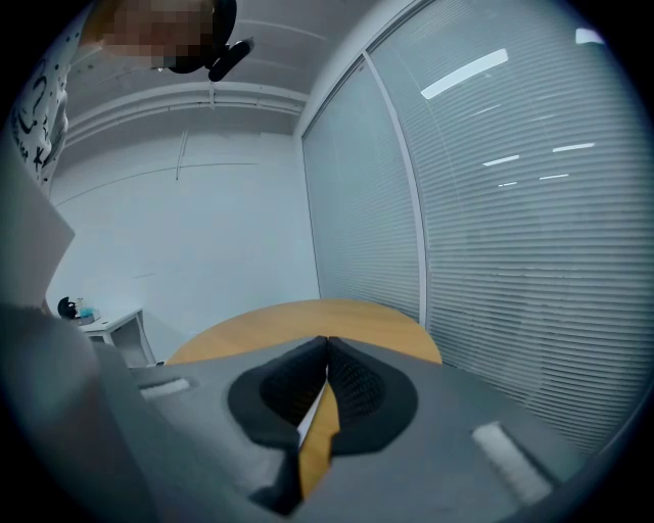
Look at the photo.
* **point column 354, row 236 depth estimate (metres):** 1.01
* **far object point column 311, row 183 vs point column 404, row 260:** point column 311, row 183
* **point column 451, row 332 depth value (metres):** 0.52
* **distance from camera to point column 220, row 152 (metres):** 1.34
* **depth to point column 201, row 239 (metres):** 1.29
